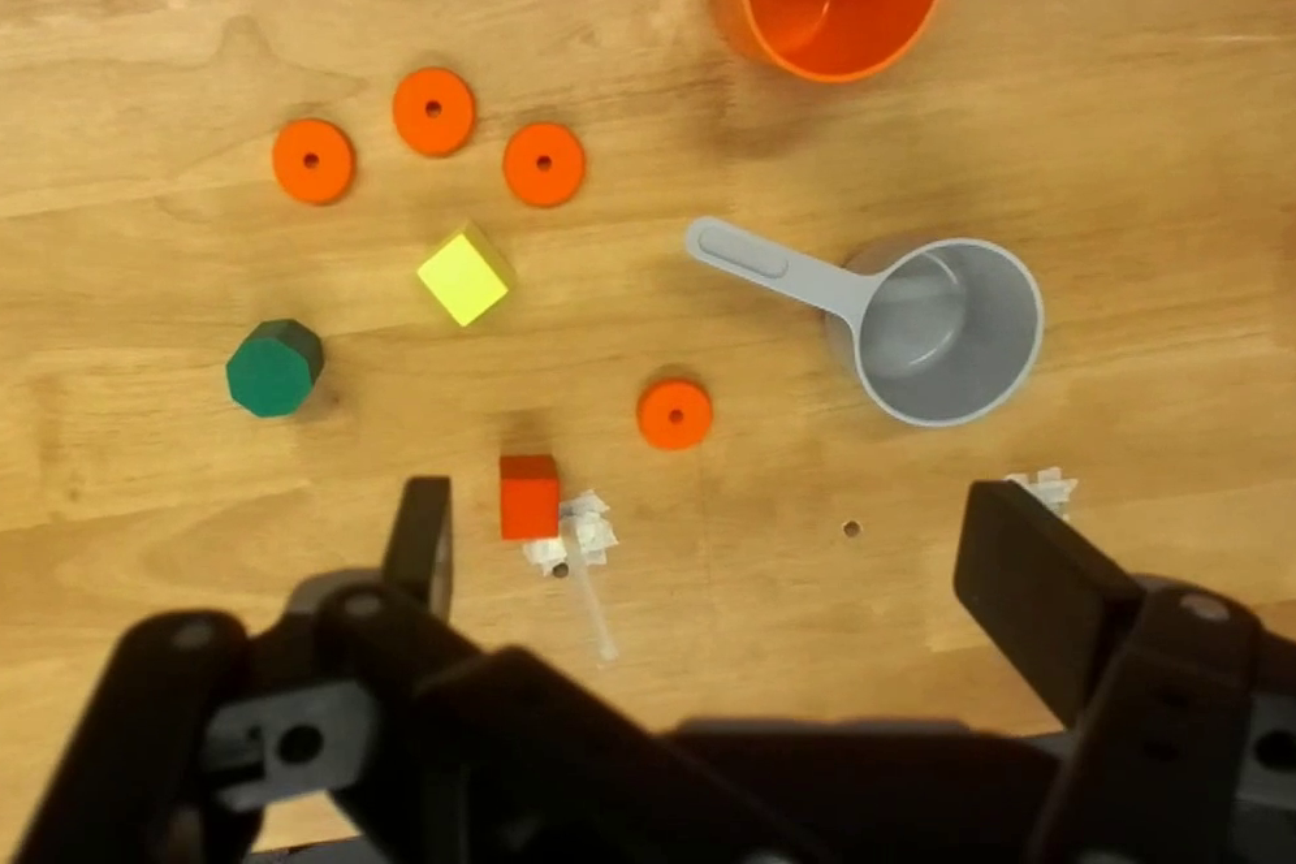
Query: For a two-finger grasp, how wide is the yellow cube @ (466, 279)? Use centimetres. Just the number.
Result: 3.6
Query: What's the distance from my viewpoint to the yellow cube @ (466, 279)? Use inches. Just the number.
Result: 17.1
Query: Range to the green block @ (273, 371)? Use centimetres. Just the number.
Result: 43.2
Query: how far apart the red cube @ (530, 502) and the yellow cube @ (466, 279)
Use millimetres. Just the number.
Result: 113
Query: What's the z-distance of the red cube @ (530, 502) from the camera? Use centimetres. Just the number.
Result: 46.2
